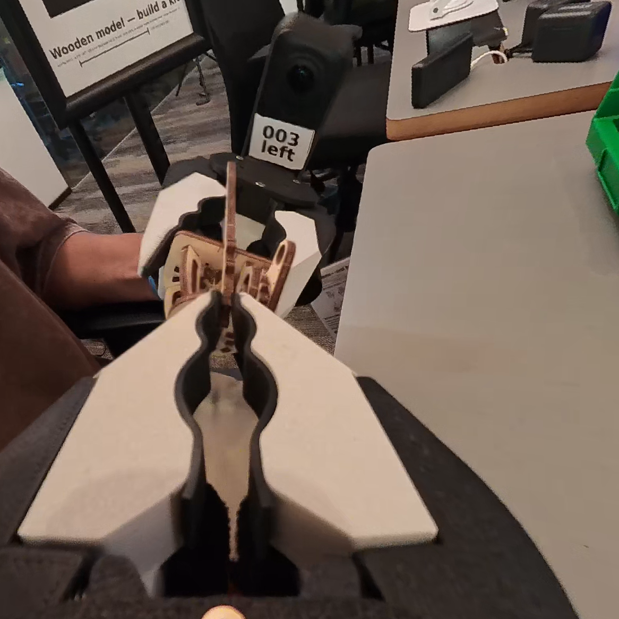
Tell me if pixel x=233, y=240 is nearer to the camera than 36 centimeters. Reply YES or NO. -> YES.
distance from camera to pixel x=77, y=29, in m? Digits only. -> 0.44
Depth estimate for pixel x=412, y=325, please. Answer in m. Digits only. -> 0.41
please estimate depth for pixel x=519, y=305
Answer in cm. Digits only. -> 41
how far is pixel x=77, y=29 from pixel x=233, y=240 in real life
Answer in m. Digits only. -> 0.44
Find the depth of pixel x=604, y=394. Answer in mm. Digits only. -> 336
